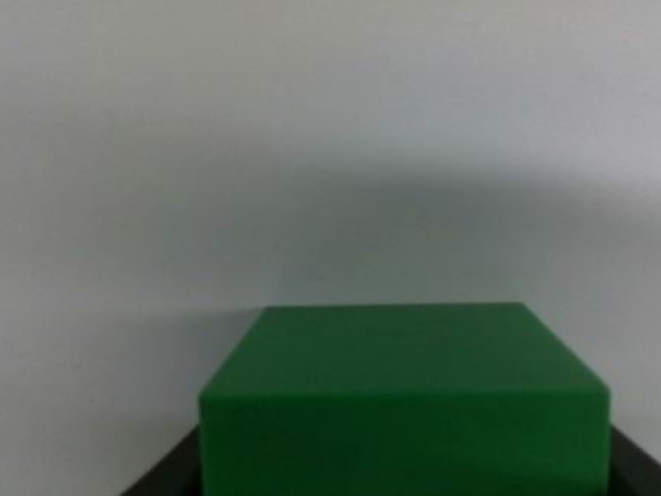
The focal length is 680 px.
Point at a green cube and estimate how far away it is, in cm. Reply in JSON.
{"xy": [406, 418], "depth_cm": 8.5}
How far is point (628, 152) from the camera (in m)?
0.122
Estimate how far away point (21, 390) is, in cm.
12.8
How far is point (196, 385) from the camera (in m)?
0.128
